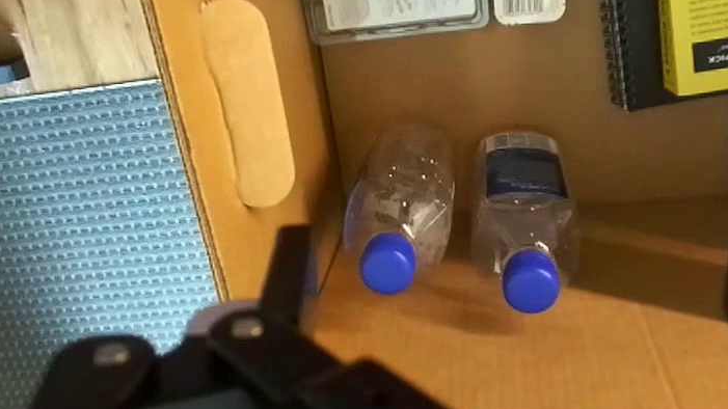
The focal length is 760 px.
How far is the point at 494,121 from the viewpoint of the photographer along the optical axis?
1.819 feet

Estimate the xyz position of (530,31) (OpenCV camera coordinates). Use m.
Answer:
(0.115, -0.120, 0.521)

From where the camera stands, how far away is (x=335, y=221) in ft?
1.798

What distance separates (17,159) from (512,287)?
142.5 cm

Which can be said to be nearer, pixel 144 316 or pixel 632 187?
pixel 632 187

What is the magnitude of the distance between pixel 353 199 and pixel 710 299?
221mm

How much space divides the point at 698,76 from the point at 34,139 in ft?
4.574

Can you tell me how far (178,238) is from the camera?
160.6cm

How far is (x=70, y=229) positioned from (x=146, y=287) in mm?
201

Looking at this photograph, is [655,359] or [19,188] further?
[19,188]

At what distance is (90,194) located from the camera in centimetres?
159.6

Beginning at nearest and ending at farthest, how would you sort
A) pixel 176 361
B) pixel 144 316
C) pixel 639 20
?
pixel 176 361 < pixel 639 20 < pixel 144 316

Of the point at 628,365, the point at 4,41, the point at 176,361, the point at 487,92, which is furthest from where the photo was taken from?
the point at 4,41

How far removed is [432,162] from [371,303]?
0.322 ft

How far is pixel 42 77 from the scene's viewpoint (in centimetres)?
151.9

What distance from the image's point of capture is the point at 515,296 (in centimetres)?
41.1

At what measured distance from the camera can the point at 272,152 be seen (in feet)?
1.208

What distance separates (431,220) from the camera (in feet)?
1.472

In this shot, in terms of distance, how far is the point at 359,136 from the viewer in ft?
1.878

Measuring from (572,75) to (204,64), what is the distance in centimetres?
28.9

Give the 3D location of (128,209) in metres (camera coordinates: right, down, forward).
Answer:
(-0.489, 0.009, 1.596)

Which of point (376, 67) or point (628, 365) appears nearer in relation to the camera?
point (628, 365)

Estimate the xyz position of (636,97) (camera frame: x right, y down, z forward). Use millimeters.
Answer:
(190, -75, 524)
